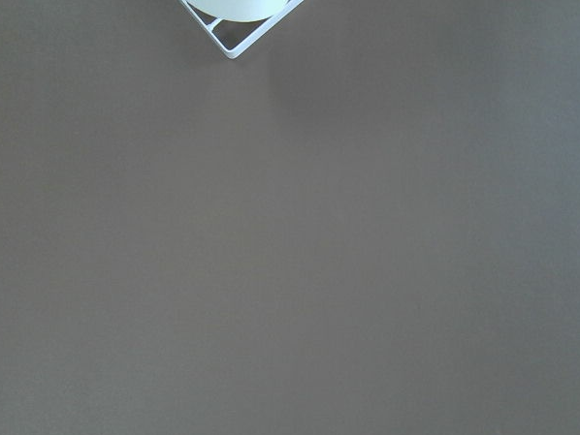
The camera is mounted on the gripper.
Q: Depth estimate for pixel (x=55, y=281), please. No need to be exact.
A: approximately 34 cm
Q: How far is pixel (x=431, y=61) from where the picture was taken? No need to be exact.
A: approximately 35 cm
Q: Could you estimate how far pixel (x=103, y=302) is from the camera? No need to be exact.
A: approximately 34 cm
Q: Estimate the camera's range to pixel (x=467, y=230). No need to be exact.
A: approximately 34 cm
Q: Can you tell if pixel (x=391, y=370) is more than 10 cm away from the camera?
A: yes
